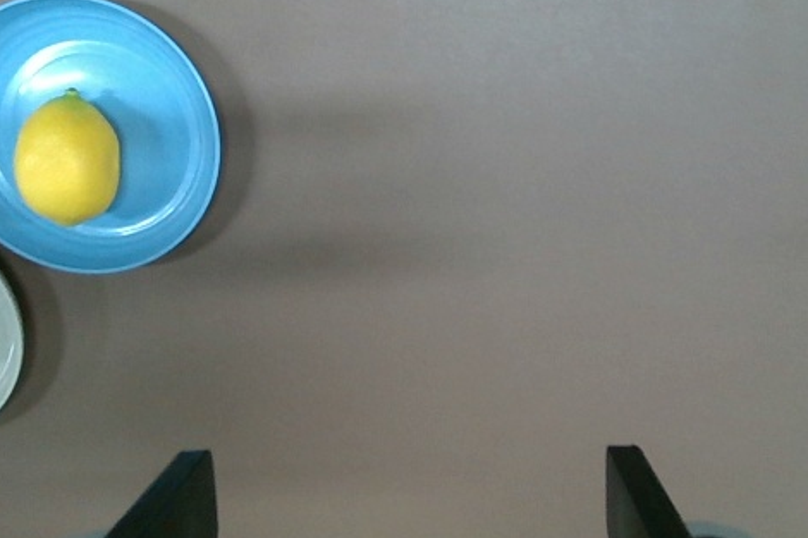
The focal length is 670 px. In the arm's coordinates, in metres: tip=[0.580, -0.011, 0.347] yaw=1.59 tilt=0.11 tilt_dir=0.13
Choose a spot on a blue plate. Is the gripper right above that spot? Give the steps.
Blue plate: pixel (42, 47)
Going straight down, the gripper lands at: (430, 187)
Gap right in the image ~ -0.272 m
Gap up in the image ~ 0.106 m
Image right, in the arm's axes = (cos(yaw), sin(yaw)) = (cos(1.59), sin(1.59)) = (-0.019, 1.000)
Image up, in the arm's axes = (-sin(yaw), cos(yaw)) = (-1.000, -0.019)
Move = gap right * image right + gap up * image up = -0.272 * (-0.019, 1.000) + 0.106 * (-1.000, -0.019) = (-0.101, -0.274) m
New position = tip + move = (0.580, -0.011) + (-0.101, -0.274) = (0.479, -0.285) m
Length of the move = sqrt((-0.101)**2 + (-0.274)**2) = 0.292 m
Lined up (within 0.02 m)? 0.292 >= 0.02, so no
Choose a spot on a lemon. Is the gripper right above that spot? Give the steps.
Lemon: pixel (67, 146)
Going straight down, the gripper lands at: (430, 187)
Gap right in the image ~ -0.236 m
Gap up in the image ~ 0.042 m
Image right, in the arm's axes = (cos(yaw), sin(yaw)) = (cos(1.59), sin(1.59)) = (-0.019, 1.000)
Image up, in the arm's axes = (-sin(yaw), cos(yaw)) = (-1.000, -0.019)
Move = gap right * image right + gap up * image up = -0.236 * (-0.019, 1.000) + 0.042 * (-1.000, -0.019) = (-0.038, -0.237) m
New position = tip + move = (0.580, -0.011) + (-0.038, -0.237) = (0.542, -0.248) m
Length of the move = sqrt((-0.038)**2 + (-0.237)**2) = 0.240 m
Lined up (within 0.02 m)? 0.240 >= 0.02, so no
